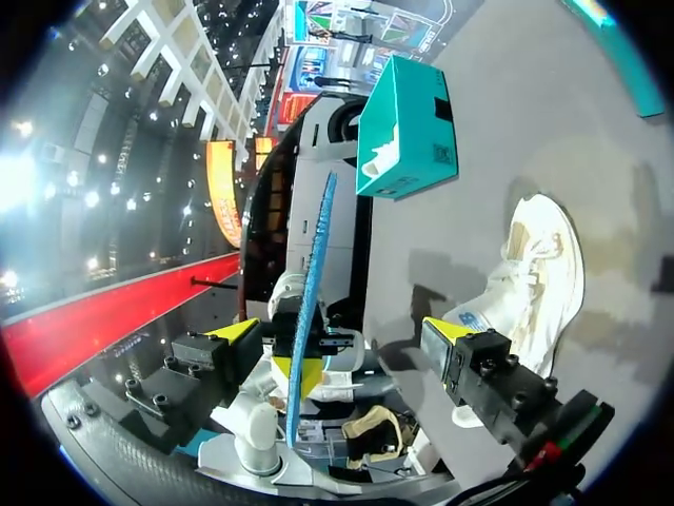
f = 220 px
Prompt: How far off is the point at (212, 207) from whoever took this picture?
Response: 5.98 meters

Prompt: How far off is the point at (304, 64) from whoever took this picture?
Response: 5.64 meters

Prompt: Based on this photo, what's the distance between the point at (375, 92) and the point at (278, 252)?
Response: 2.35 meters

